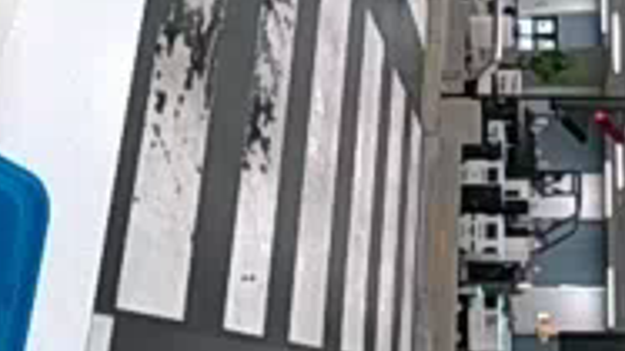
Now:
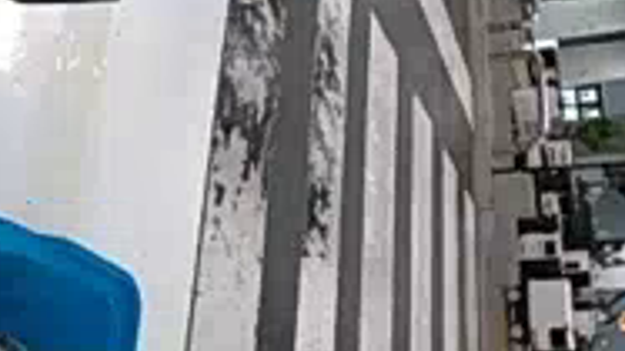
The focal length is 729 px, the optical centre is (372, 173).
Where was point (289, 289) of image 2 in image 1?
[228, 199]
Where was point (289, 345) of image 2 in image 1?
[225, 255]
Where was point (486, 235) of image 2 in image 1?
[430, 159]
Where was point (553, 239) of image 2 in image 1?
[496, 166]
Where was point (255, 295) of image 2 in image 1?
[193, 204]
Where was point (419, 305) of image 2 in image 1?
[359, 223]
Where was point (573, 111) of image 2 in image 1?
[528, 42]
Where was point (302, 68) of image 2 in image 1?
out of view
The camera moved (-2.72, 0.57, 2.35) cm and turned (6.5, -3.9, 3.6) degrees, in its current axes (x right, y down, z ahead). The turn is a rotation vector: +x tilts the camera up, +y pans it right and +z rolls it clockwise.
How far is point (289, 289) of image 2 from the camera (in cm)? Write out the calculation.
Same point in image 1: (228, 199)
Lens distortion: small
With the camera's turn undone = (228, 199) rotated by (-6.5, 3.9, -3.6) degrees = (282, 289)
Disparity in x = 282 - 289 = -7 px, too small to triangulate
Depth by eye ≈ 267.1 cm
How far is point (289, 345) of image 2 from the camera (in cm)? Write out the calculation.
Same point in image 1: (225, 255)
Lens distortion: small
With the camera's turn undone = (225, 255) rotated by (-6.5, 3.9, -3.6) degrees = (282, 346)
Disparity in x = 282 - 289 = -7 px, too small to triangulate
Depth by eye ≈ 263.3 cm
